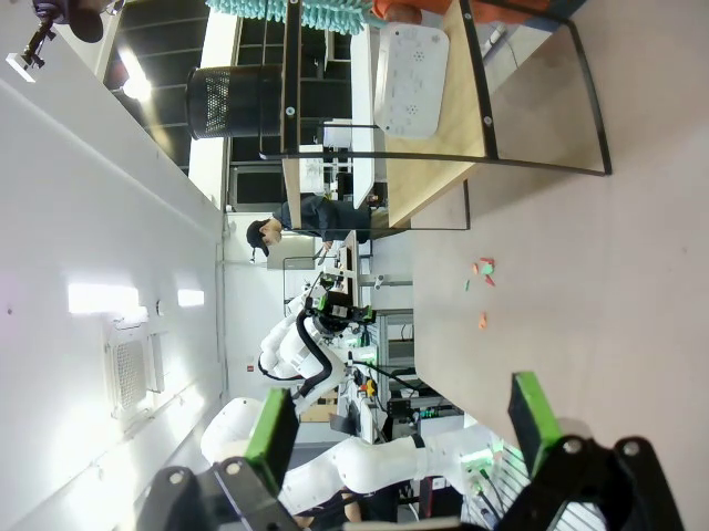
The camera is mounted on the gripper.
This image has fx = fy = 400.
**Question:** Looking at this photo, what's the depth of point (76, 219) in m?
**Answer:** 2.32 meters.

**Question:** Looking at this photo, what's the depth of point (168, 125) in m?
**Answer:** 5.16 meters.

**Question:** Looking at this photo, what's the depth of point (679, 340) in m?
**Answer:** 0.27 meters.

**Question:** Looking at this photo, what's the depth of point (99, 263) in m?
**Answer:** 2.66 meters.

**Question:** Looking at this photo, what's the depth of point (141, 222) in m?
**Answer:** 3.49 meters.

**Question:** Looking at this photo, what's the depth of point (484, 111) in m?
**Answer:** 0.35 meters.

